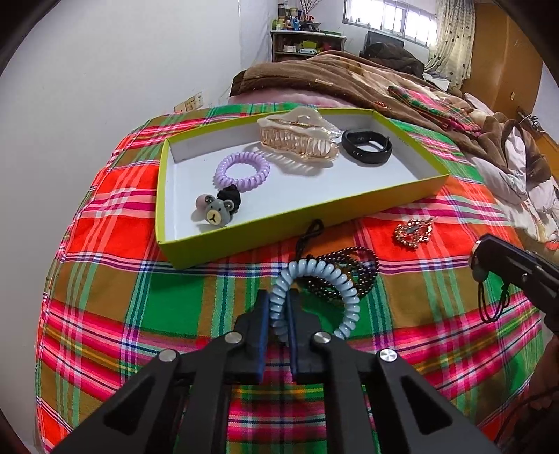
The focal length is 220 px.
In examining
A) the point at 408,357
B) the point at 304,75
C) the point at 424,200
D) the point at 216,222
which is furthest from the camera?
the point at 304,75

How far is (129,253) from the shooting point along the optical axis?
0.479ft

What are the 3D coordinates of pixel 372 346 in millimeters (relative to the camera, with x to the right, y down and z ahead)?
(60, 66, 112)

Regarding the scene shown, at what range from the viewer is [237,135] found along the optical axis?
223 mm

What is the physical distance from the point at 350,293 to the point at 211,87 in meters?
1.459

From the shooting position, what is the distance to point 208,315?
0.407 ft

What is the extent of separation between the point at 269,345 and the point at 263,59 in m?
2.269

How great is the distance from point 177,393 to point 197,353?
0.75 inches

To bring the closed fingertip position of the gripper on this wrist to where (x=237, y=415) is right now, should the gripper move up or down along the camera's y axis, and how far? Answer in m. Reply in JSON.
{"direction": "down", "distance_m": 0.064}

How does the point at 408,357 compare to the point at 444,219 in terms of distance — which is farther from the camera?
the point at 444,219

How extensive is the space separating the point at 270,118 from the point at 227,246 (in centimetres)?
16.0

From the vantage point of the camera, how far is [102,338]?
104 millimetres

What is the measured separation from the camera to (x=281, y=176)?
195 mm

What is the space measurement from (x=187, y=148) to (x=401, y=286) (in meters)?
0.247

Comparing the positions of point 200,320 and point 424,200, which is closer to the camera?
point 200,320

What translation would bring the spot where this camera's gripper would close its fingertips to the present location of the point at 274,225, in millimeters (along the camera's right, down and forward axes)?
(-1, -44, 3)

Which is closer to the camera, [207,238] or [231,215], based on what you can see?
[207,238]

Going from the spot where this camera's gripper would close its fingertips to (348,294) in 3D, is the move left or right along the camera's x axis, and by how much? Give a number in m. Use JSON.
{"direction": "right", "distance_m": 0.042}

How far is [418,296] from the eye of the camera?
0.129 m

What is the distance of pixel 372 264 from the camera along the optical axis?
142mm

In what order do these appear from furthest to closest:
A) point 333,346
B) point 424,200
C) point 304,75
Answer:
point 304,75 → point 424,200 → point 333,346

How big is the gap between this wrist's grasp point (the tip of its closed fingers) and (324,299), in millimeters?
31

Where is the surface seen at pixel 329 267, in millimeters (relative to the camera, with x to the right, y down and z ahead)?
(31, 16, 122)

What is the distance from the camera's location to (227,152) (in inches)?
8.78

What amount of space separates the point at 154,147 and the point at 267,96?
0.954 feet

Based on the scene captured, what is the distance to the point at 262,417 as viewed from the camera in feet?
0.296

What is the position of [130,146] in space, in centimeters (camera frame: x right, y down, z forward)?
(-22.0, -14.2, 24.8)
